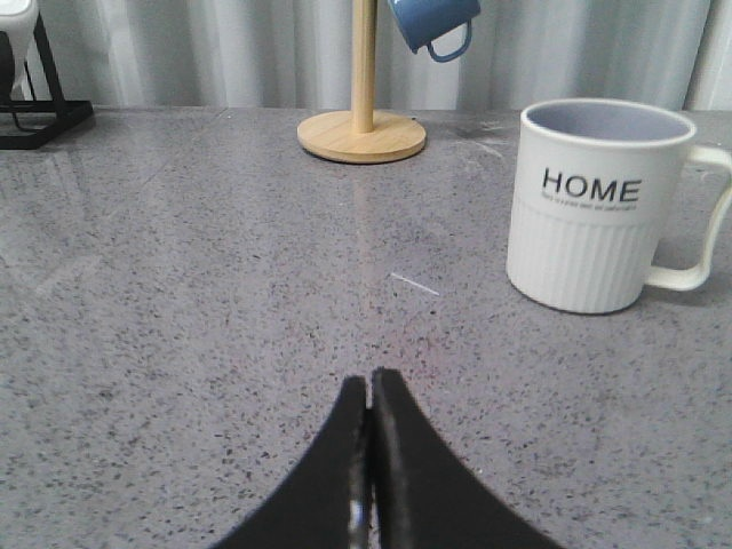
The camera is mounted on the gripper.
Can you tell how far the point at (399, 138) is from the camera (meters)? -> About 0.545 meters
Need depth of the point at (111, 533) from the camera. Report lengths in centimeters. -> About 20.0 centimeters
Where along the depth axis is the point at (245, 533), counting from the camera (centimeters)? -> About 6.4 centimeters
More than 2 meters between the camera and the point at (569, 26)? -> No
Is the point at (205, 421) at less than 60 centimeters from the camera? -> Yes
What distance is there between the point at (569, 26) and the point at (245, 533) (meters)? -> About 0.719 meters
